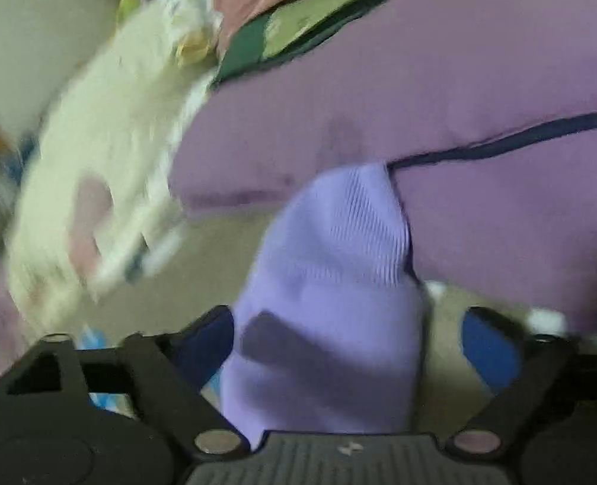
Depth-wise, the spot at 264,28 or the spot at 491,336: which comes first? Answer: the spot at 491,336
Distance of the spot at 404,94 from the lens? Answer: about 13.6 centimeters
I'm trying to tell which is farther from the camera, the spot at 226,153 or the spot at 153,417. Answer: the spot at 226,153
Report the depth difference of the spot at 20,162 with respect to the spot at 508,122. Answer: about 129.8 centimeters
